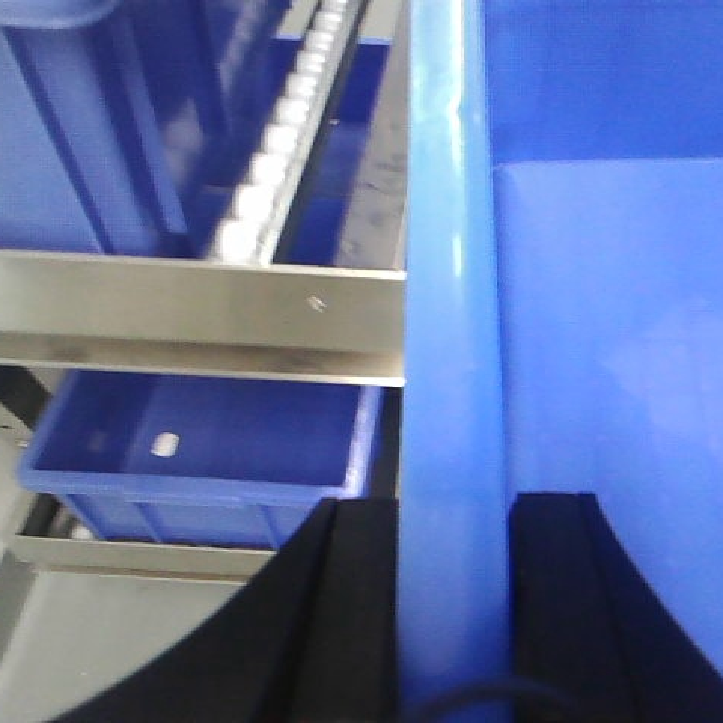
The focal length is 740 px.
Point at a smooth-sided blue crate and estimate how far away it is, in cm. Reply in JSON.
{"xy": [161, 458], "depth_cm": 90.3}
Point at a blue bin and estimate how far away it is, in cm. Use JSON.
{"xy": [687, 192], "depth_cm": 31.4}
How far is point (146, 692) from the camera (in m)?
0.067
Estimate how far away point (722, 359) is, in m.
0.286
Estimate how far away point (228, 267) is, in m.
0.433
